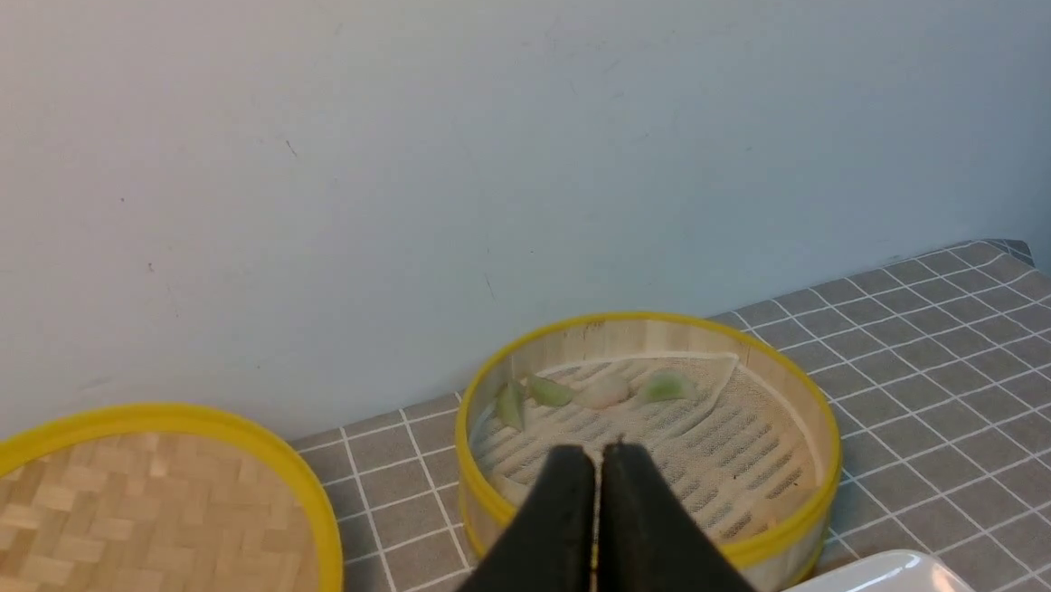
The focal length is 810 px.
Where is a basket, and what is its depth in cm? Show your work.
Location: (742, 441)
Edge pixels: (457, 418), (838, 470)
Size in pixels = √((838 − 457)² + (470 − 418)²) = 385 px
Real size ≈ 25.2 cm
Distance = focal length × real size ÷ size in pixels = 810 × 25.2 ÷ 385 = 53.0 cm
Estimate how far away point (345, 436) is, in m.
0.642
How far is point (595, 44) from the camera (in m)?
0.599
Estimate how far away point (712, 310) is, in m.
0.794
